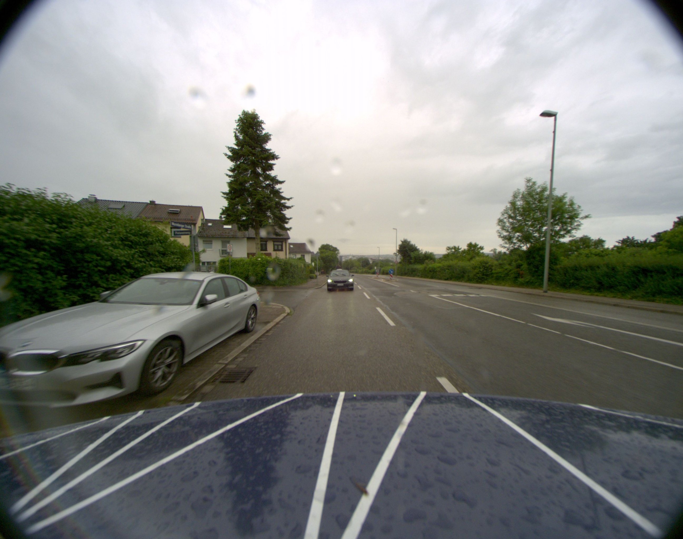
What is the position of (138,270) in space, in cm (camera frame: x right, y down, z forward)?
(-632, -5, 742)

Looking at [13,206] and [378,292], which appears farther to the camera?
[378,292]

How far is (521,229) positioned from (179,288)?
746 inches

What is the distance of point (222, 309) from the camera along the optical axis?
4.50 metres

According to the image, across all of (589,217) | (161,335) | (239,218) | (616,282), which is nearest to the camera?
(161,335)

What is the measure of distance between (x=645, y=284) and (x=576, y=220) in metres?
6.62

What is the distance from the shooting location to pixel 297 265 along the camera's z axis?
70.3ft

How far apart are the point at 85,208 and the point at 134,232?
4.38 feet

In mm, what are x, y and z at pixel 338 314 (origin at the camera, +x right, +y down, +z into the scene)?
(-150, 1551, 8759)

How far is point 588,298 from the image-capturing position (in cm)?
1231

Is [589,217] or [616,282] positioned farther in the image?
[589,217]

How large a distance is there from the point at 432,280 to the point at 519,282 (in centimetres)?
1179

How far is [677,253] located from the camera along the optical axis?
1145 centimetres

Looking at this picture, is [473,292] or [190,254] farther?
[473,292]

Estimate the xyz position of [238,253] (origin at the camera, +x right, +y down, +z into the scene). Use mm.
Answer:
(-14159, -2509, 32658)

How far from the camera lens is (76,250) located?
5.81m

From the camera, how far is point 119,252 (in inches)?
286

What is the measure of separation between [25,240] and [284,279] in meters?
14.6

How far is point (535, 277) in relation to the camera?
56.5 feet

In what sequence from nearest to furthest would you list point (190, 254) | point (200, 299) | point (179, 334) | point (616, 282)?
1. point (179, 334)
2. point (200, 299)
3. point (190, 254)
4. point (616, 282)

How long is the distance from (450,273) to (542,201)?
14162 millimetres

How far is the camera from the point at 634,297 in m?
10.9

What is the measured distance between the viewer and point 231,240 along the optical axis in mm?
32200
